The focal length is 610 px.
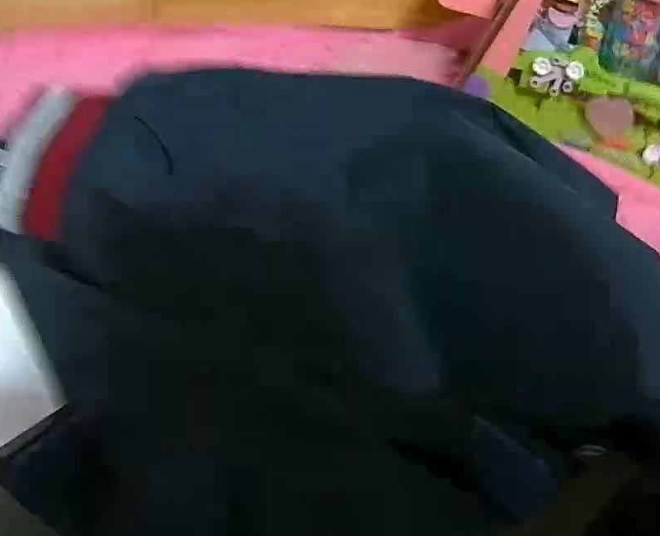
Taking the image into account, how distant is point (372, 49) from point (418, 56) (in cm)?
3.2

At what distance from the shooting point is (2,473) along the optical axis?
0.283 ft

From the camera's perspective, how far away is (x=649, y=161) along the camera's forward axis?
0.30m

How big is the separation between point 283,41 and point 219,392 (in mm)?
325

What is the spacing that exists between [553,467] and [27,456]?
8.9cm

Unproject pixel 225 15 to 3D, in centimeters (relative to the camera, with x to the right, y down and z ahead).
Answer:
(-7.2, -17.9, 40.9)

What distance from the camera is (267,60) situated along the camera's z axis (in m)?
0.38

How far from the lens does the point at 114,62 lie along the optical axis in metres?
0.37

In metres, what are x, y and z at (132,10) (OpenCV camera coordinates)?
(-0.139, -0.185, 0.401)

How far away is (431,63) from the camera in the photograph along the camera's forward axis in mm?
391

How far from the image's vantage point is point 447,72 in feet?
1.26

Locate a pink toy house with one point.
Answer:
[647, 14]

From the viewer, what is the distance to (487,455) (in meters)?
0.12

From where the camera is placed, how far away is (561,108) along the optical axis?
1.087ft
